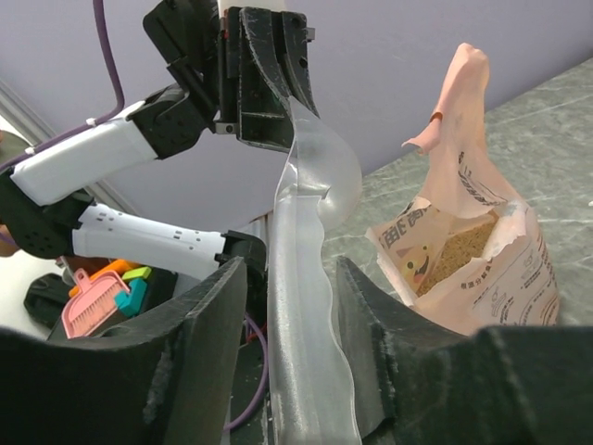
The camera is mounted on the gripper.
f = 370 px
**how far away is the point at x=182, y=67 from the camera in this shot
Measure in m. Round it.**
approximately 0.36m

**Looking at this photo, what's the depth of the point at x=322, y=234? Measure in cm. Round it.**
approximately 15cm

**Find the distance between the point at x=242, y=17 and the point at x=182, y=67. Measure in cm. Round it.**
approximately 12cm

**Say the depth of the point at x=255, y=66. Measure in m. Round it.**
approximately 0.28m

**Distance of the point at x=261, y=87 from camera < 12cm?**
no

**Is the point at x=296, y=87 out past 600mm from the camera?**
no

